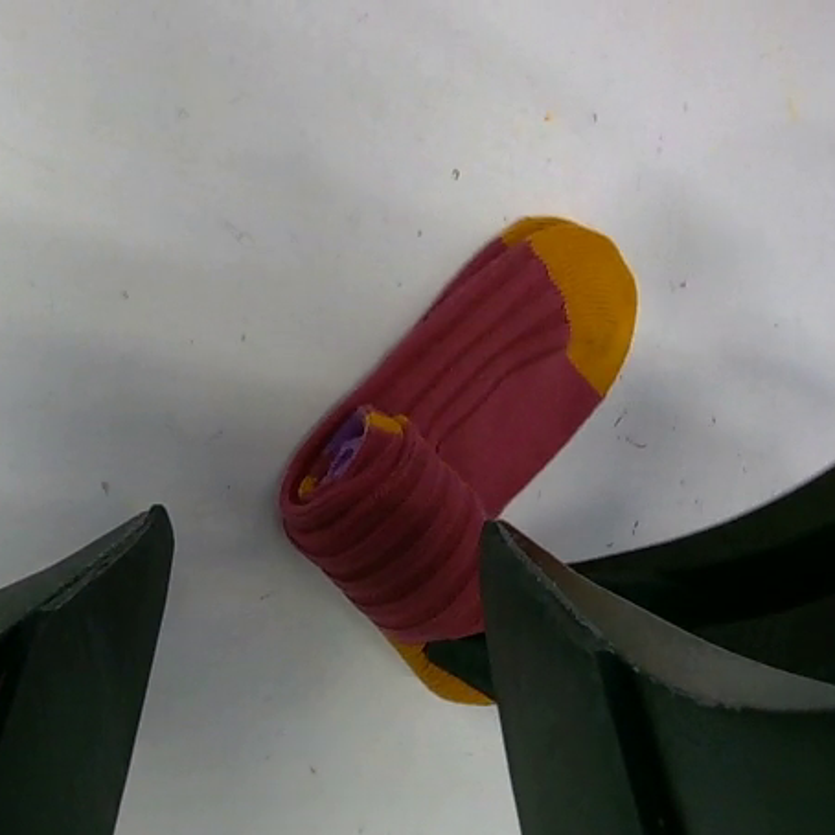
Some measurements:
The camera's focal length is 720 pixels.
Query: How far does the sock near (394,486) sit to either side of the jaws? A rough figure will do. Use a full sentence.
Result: The horizontal offset in the image from the tool tip to the sock is 16 millimeters right.
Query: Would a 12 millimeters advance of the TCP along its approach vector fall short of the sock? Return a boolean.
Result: true
